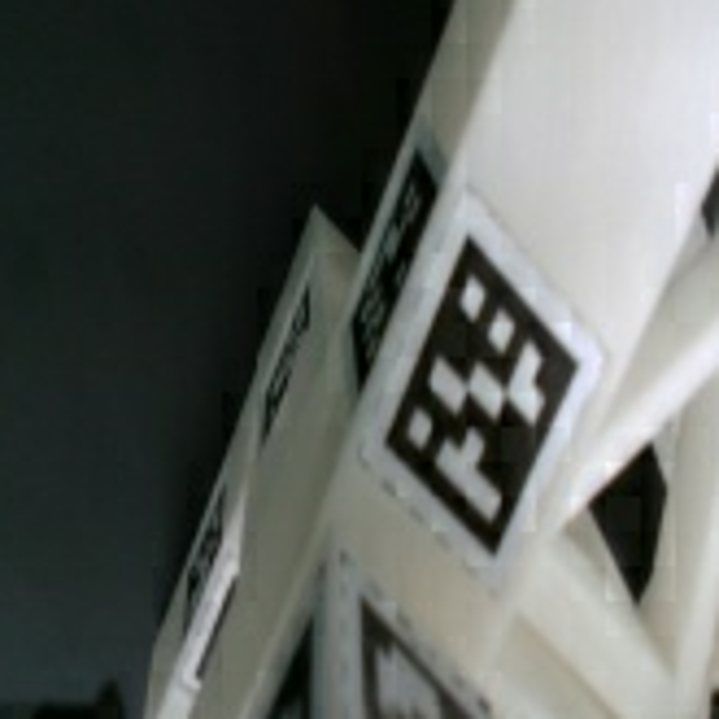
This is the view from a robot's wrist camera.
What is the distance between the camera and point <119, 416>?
About 197 millimeters
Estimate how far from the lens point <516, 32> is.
About 87 millimeters
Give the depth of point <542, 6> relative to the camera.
About 86 millimeters
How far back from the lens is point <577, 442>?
About 98 millimeters
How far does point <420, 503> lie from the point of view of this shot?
About 98 millimeters
